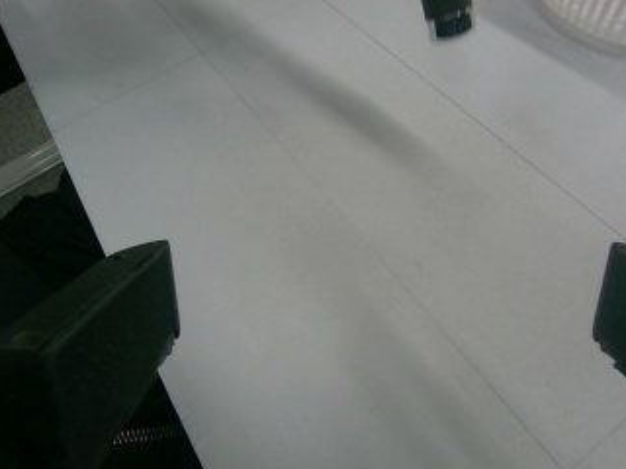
1. Check whether the spot at (482, 432) lies at a greater depth than the spot at (222, 30).
no
2. Check whether the spot at (233, 208) lies at a greater depth than the spot at (67, 354).
yes
3. Check whether the spot at (411, 296) lies at a greater depth than the spot at (419, 425).
yes
4. How far off is the spot at (480, 100) from whoever took this picture in cm? Digits only.
23.3
5. Please give distance of the spot at (233, 208) from the spot at (411, 296). (in cm) Digits only.
10.2
